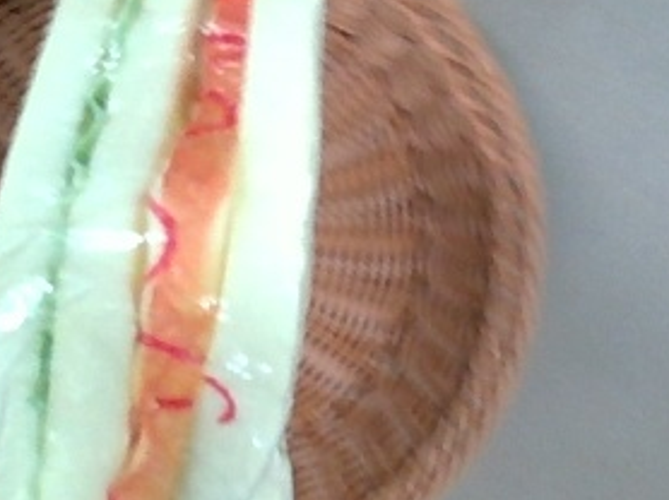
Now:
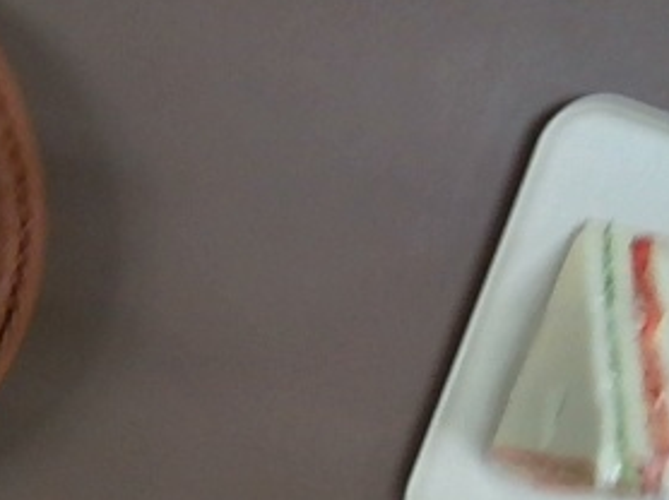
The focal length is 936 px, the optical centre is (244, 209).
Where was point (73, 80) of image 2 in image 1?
[567, 194]
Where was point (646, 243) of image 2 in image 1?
out of view
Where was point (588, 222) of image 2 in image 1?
out of view
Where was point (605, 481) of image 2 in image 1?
out of view
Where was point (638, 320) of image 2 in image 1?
out of view
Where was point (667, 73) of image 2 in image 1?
out of view
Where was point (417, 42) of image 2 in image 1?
out of view
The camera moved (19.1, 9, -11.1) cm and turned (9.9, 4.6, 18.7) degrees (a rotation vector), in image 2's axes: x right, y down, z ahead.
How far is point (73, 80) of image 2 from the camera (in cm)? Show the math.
Same point in image 1: (567, 194)
Lens distortion: small
With the camera's turn undone = (567, 194) rotated by (-9.9, -4.6, -18.7) degrees = (492, 263)
Shift in x = 492 − 73 = 419 px
Pixels from centre = 492 − 244 = 248 px
Depth = (focal length × move right − pixels from centre × move ahead) ÷ shift = (936 × 19.1 − 248 × (-11.1)) ÷ 419 = (17877.6 − (-2752.8)) ÷ 419 = 20630.4 ÷ 419 = 49.2 cm
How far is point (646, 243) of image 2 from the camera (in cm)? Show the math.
Same point in image 1: out of view, so can't triangulate
Depth ≈ 49.5 cm
